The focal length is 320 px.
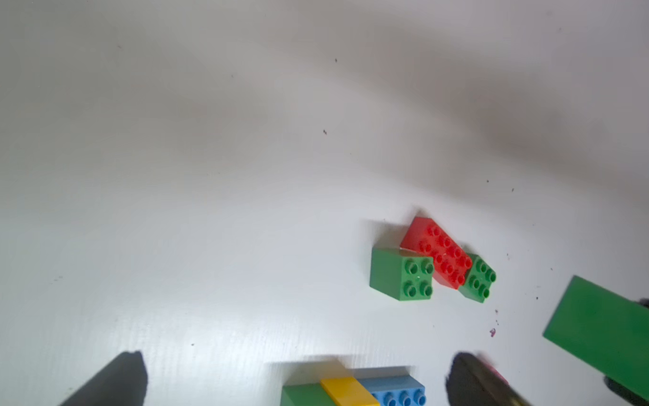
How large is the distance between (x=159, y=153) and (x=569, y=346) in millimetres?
246

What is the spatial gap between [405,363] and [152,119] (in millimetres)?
278

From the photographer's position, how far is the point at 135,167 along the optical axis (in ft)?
0.618

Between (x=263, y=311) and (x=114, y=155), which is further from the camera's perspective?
(x=263, y=311)

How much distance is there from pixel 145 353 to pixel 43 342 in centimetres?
5.5

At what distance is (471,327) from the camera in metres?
0.336

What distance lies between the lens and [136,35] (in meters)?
0.185

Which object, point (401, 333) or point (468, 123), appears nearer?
point (401, 333)

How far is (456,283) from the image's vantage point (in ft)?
0.966

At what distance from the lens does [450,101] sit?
31.3 centimetres

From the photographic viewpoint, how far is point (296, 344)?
0.805ft

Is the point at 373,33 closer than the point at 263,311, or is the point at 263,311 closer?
the point at 263,311

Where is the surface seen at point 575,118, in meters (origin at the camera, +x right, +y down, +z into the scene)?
(0.303, -0.098, 0.411)

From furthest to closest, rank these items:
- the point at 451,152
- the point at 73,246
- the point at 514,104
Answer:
the point at 514,104, the point at 451,152, the point at 73,246

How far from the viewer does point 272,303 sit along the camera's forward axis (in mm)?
235

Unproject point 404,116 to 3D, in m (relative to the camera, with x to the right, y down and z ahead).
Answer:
(0.070, -0.073, 0.287)

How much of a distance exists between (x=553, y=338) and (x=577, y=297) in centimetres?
2.3

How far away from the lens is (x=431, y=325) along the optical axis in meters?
0.310

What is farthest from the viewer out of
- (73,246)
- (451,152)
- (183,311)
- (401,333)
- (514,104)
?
(514,104)

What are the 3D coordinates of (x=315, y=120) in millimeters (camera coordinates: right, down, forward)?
(-8, -60, 246)

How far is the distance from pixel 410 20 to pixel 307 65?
0.376 ft

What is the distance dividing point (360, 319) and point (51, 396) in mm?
211

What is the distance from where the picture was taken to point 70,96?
17.0cm
